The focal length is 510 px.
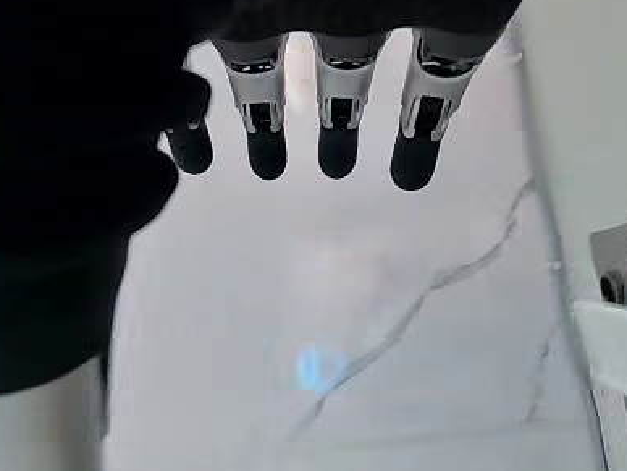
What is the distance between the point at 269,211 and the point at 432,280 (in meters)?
0.184

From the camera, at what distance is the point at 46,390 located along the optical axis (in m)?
0.057

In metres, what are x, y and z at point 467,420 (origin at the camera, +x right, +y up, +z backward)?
(0.150, -0.181, -0.508)

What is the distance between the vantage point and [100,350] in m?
0.070

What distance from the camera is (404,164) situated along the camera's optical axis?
0.625 ft

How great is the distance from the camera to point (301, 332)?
52.0cm

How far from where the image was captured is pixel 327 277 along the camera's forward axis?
52.9cm

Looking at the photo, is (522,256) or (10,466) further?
(522,256)

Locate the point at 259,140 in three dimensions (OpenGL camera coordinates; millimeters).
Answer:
(-20, 34, -183)

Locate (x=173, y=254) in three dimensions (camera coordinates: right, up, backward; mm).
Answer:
(-147, -21, -529)

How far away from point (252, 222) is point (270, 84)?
384mm

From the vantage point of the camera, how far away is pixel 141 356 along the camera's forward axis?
513 mm

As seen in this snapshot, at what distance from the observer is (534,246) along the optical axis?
21.06 inches

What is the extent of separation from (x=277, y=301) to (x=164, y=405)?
15.2 cm

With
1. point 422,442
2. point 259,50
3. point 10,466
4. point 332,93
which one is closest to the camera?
point 10,466

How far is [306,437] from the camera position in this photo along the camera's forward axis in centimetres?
50.3

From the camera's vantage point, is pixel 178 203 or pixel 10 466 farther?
pixel 178 203

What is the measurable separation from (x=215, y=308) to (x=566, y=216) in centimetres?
37.3

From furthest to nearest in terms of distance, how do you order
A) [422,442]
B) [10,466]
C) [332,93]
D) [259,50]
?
[422,442]
[332,93]
[259,50]
[10,466]

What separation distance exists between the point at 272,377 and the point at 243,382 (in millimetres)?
30

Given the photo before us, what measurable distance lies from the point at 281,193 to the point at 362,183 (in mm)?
87

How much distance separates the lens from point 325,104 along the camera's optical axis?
184mm

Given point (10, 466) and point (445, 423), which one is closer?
point (10, 466)
